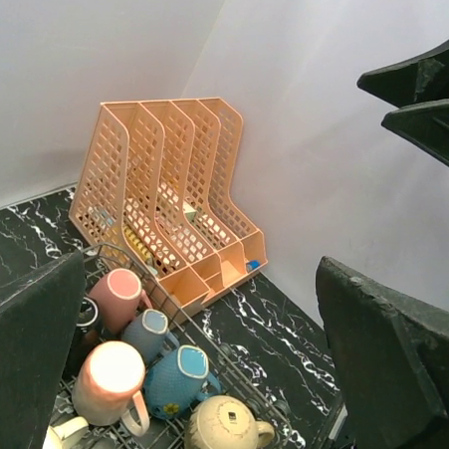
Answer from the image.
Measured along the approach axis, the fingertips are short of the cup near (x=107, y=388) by 64 mm.
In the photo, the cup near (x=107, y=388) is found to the left of the gripper.
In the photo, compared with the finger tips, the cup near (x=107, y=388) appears lower.
